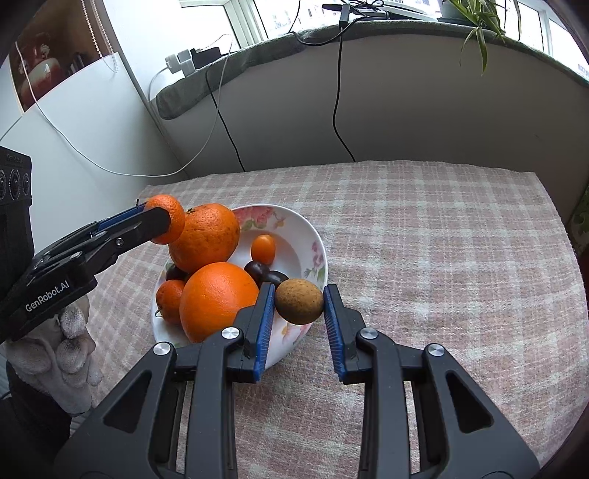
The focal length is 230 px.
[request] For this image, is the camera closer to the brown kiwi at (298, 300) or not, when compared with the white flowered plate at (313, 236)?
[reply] Yes
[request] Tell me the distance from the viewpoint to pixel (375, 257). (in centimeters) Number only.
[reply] 19.4
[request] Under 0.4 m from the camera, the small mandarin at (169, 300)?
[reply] Yes
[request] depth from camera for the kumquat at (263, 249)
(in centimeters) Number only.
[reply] 20.6
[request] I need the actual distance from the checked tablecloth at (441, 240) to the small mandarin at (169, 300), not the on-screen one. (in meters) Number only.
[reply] 0.249
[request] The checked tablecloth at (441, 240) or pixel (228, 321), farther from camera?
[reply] checked tablecloth at (441, 240)
